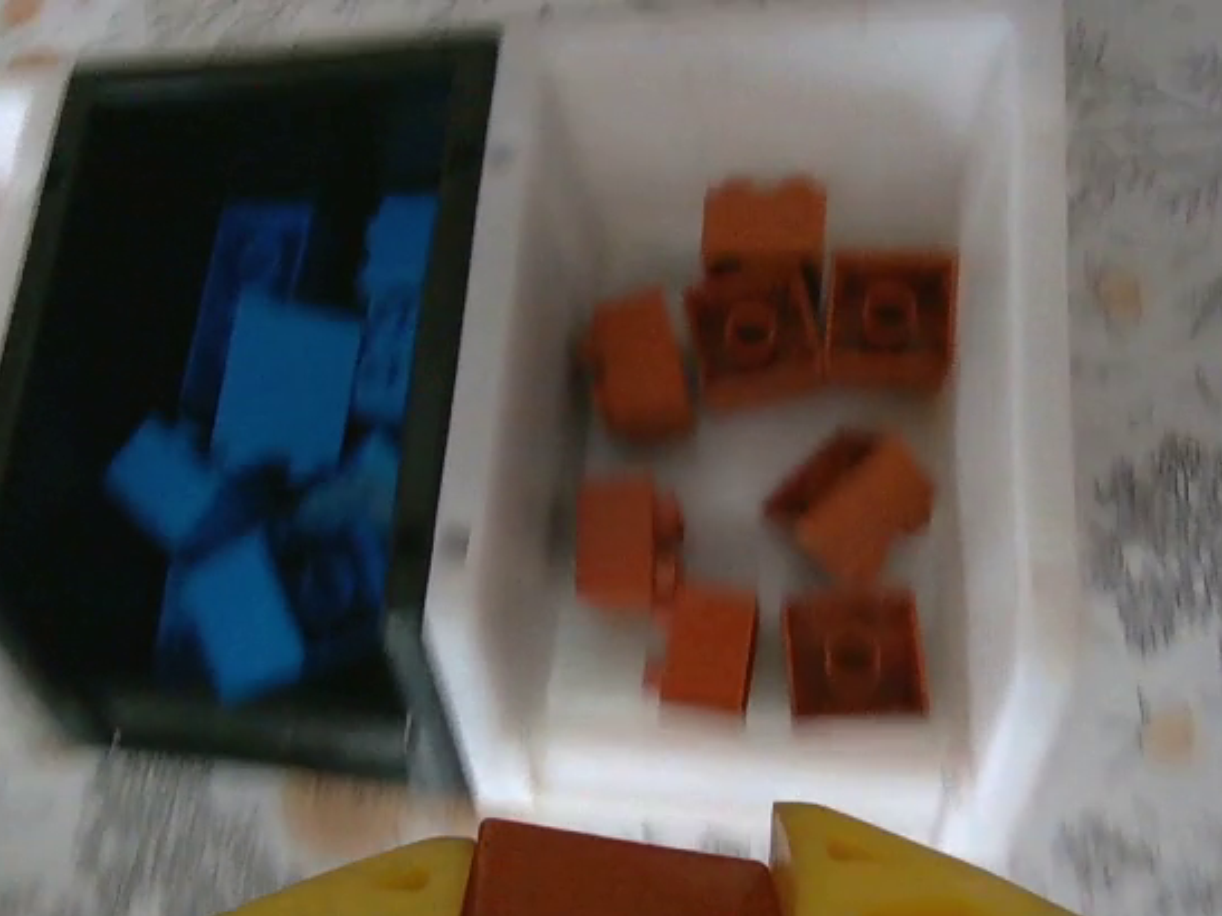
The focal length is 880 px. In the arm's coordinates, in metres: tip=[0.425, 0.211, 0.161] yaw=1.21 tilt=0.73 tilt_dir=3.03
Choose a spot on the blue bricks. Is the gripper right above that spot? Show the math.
Blue bricks: at (271, 380)
Going straight down, the gripper lands at: (611, 867)
Gap right in the picture ≈ -0.106 m
Gap up in the picture ≈ 0.109 m
Picture right, in the arm's axes = (cos(yaw), sin(yaw)) = (cos(1.21), sin(1.21)) = (0.353, 0.936)
Picture up, in the arm's axes = (-sin(yaw), cos(yaw)) = (-0.936, 0.353)
Move = gap right × picture right + gap up × picture up = -0.106 × (0.353, 0.936) + 0.109 × (-0.936, 0.353) = (-0.139, -0.061) m
Target = tip + move = (0.425, 0.211) + (-0.139, -0.061) = (0.286, 0.150) m
Distance to move = √((-0.139)² + (-0.061)²) = 0.152 m
Lined up (within 0.02 m)? 0.152 ≥ 0.02, so no
